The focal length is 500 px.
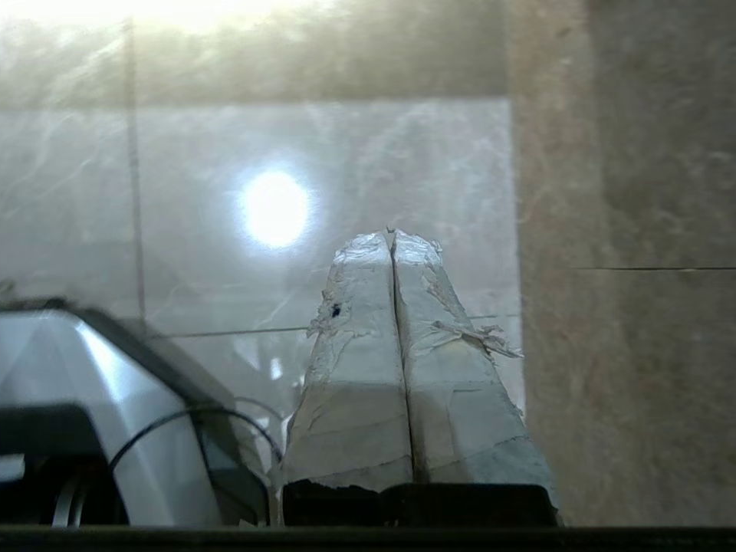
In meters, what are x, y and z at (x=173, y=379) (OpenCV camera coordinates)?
(-0.211, 0.113, 0.524)

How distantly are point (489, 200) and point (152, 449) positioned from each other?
54.5 cm

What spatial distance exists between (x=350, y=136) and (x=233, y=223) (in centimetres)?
20.9

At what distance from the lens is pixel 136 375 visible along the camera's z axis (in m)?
0.48

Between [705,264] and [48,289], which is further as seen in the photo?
[48,289]

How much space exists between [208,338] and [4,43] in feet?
1.60

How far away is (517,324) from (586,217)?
0.740 feet

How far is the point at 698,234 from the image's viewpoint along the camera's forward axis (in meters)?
0.43

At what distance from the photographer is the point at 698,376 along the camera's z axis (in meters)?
0.45

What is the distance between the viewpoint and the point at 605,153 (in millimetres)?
532

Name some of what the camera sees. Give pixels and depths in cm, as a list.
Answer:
- brown stone wall (681, 307): 45.5 cm

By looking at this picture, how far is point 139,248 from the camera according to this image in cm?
67.8

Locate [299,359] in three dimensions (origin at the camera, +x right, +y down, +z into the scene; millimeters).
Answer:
(-101, 123, 725)

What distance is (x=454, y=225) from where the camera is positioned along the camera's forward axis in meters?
0.72

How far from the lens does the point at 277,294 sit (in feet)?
2.32

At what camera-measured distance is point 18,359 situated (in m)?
0.44

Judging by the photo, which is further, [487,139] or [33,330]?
[487,139]
